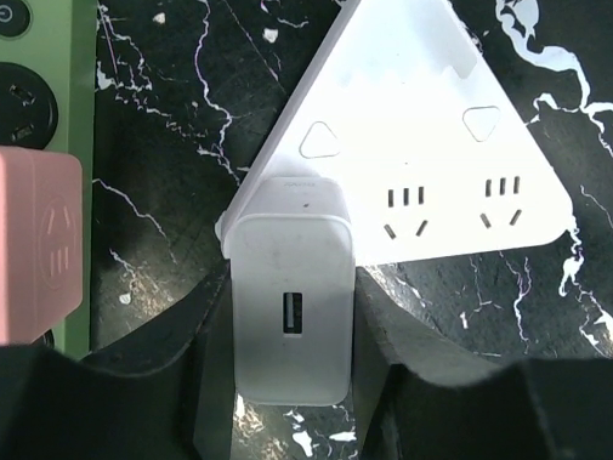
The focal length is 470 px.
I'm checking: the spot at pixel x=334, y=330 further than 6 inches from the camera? No.
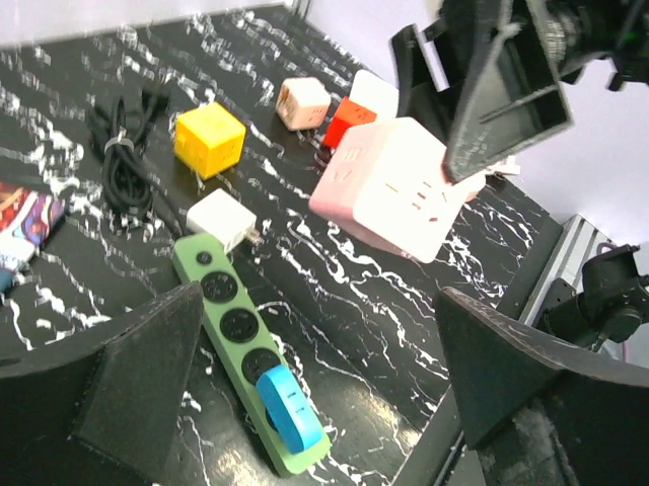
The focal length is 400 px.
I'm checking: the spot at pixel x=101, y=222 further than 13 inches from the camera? Yes.
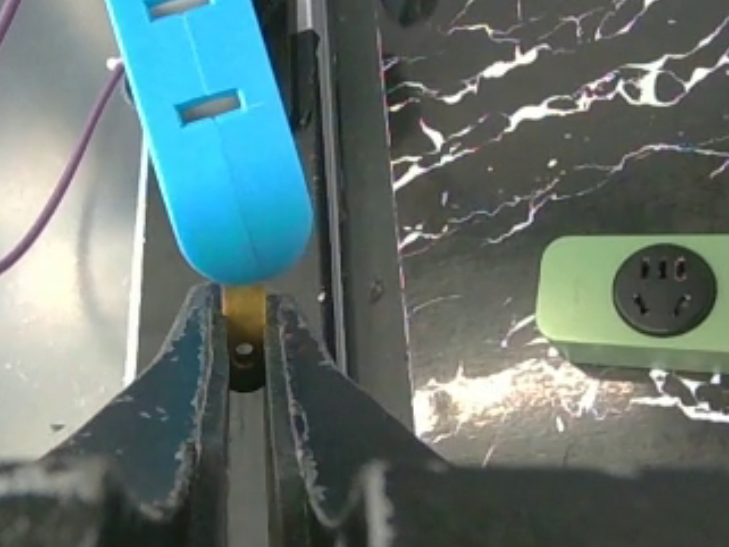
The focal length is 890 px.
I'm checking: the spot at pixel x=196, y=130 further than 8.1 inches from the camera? No.
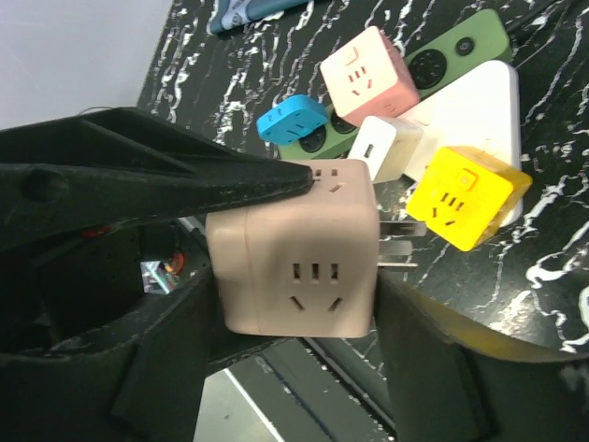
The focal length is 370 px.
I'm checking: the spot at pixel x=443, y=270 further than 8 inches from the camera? Yes.
